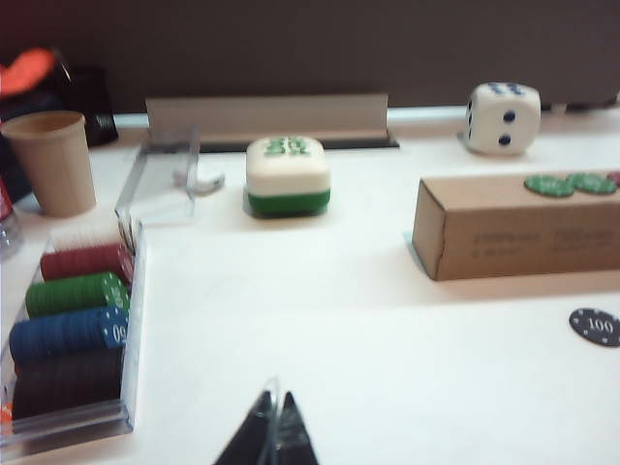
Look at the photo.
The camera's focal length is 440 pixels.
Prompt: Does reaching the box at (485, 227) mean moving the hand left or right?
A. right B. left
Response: A. right

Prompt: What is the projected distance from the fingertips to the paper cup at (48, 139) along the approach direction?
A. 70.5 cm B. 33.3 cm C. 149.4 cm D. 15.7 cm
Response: B. 33.3 cm

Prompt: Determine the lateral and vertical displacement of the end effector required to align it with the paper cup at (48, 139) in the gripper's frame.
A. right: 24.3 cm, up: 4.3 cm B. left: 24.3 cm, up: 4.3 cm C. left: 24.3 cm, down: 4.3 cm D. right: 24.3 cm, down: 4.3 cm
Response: C. left: 24.3 cm, down: 4.3 cm

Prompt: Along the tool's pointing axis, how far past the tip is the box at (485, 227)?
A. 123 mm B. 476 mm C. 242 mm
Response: C. 242 mm

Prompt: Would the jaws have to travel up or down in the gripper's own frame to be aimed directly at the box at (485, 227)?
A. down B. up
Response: A. down

